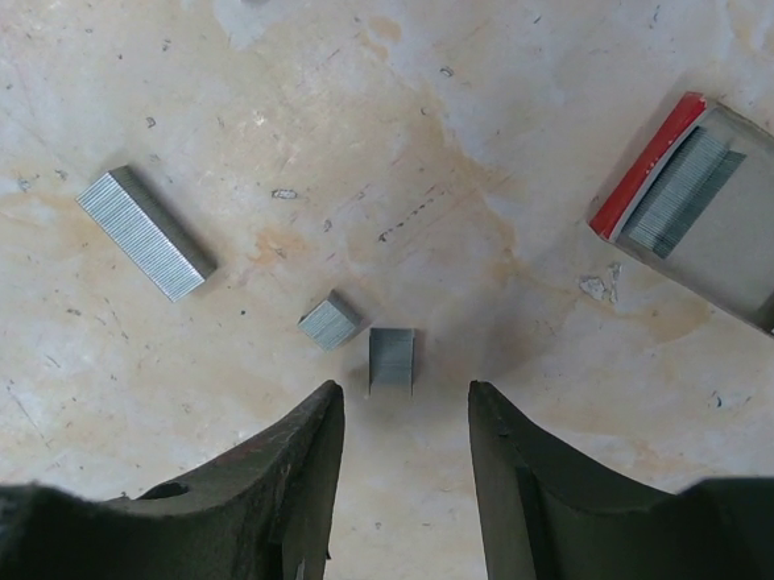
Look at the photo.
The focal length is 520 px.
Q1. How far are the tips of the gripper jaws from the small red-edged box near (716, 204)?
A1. 3.8 inches

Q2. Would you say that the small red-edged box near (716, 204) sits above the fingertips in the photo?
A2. yes

